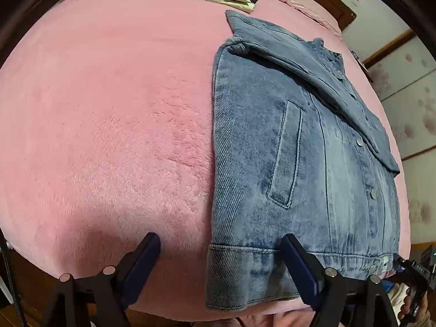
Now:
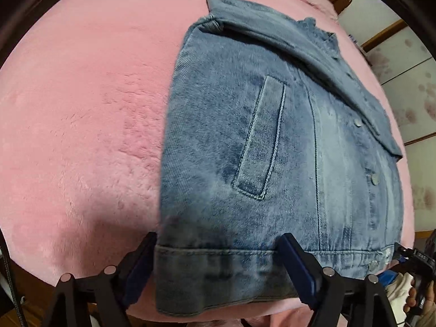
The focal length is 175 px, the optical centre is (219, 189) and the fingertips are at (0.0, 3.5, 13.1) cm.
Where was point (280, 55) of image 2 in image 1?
[296, 80]
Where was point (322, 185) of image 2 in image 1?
[331, 198]
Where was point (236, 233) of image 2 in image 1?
[271, 236]
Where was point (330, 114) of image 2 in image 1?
[336, 135]
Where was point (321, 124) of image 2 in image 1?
[330, 144]
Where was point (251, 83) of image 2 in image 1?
[276, 108]
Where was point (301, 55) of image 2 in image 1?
[314, 80]
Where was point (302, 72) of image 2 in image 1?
[313, 96]
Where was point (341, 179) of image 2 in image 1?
[346, 193]
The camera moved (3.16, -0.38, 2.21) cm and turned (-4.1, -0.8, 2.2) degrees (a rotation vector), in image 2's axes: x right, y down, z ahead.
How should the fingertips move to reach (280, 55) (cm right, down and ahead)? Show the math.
In image 1: (296, 80)
Lens distortion: too large to triangulate
Estimated depth ≈ 17.7 cm
Right of the camera ≈ 8.6 cm
Down from the camera ≈ -18.6 cm
Offset = (right, down, depth) − fingertips = (8.6, -18.6, 17.7) − (0.0, 3.5, 13.1) = (8.6, -22.1, 4.6) cm
Would closing now pinch that exact spot? no
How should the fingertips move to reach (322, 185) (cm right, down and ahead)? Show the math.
In image 1: (331, 198)
Lens distortion: too large to triangulate
Estimated depth ≈ 14.6 cm
Right of the camera ≈ 10.0 cm
Down from the camera ≈ -0.5 cm
Offset = (right, down, depth) − fingertips = (10.0, -0.5, 14.6) − (0.0, 3.5, 13.1) = (10.0, -4.0, 1.5) cm
Would closing now pinch that exact spot? no
